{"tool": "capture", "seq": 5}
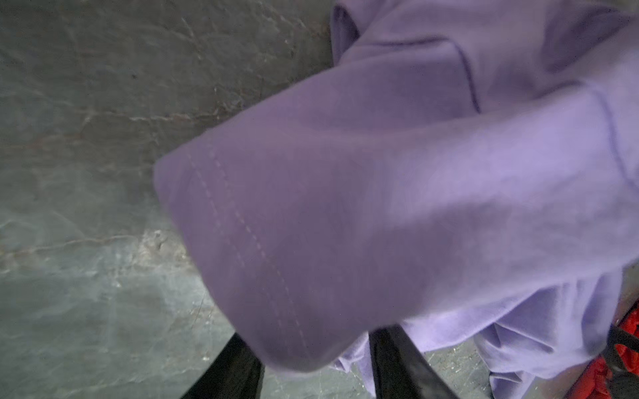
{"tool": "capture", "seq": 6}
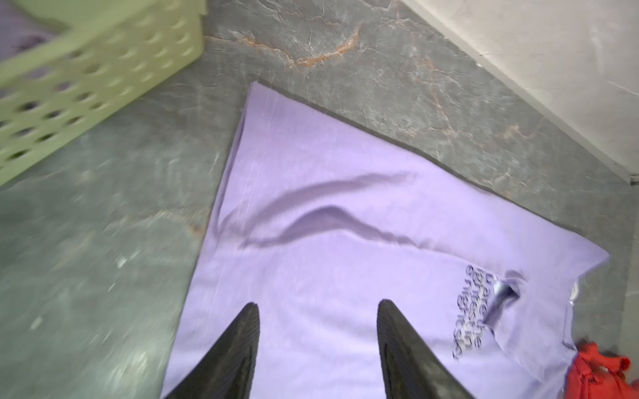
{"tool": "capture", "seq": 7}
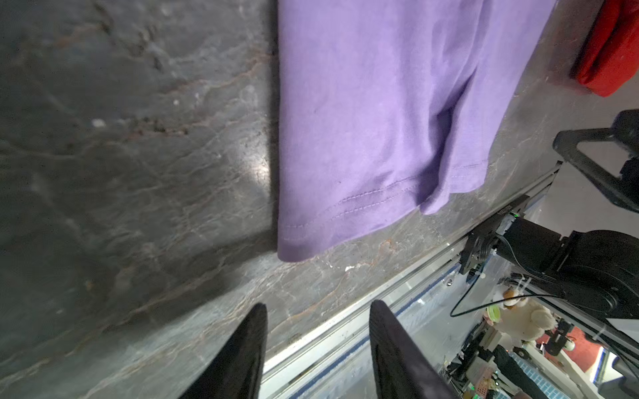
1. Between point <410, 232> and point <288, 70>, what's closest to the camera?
Point <288, 70>.
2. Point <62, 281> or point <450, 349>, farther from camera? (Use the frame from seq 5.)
That's point <450, 349>.
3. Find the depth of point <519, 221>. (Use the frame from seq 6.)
It's about 33.0 centimeters away.
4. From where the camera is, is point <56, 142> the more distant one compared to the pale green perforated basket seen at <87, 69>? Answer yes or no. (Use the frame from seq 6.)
yes
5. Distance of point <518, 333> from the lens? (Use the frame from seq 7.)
Roughly 72.1 centimeters from the viewpoint.
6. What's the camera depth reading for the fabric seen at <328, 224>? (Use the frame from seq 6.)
About 21.4 centimeters.
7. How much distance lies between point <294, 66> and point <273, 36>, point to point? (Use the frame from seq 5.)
1.2 centimeters or so.
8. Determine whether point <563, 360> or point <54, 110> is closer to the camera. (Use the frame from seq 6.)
Point <54, 110>.
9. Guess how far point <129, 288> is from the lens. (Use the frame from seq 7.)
Close to 7.8 centimeters.
